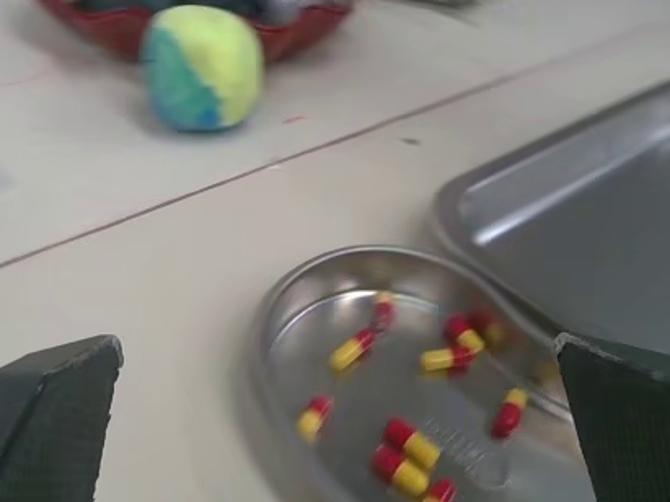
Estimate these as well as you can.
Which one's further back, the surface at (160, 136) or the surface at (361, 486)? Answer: the surface at (160, 136)
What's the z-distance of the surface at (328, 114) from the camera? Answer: 408 mm
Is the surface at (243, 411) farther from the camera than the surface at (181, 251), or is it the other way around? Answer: the surface at (181, 251)
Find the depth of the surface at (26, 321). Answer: 241 mm
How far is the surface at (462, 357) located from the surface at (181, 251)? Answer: 130 mm
